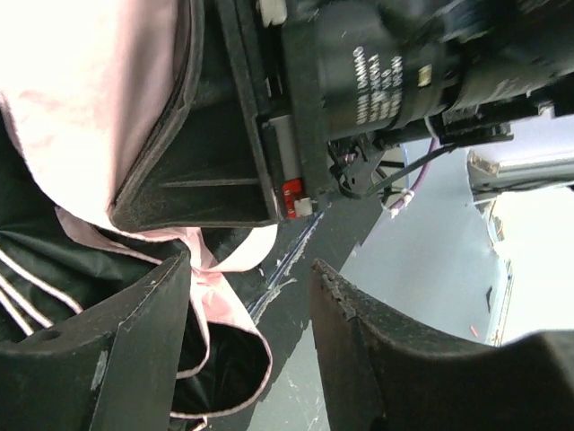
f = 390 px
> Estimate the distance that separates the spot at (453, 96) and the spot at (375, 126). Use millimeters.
roughly 32 mm
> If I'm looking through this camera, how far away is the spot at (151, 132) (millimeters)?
roughly 172 mm
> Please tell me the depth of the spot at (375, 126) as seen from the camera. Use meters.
roughly 0.159 m
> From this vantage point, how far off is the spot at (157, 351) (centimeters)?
roughly 10.5 cm
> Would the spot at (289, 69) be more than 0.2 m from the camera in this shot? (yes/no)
no
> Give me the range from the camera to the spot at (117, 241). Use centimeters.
roughly 18.9 cm
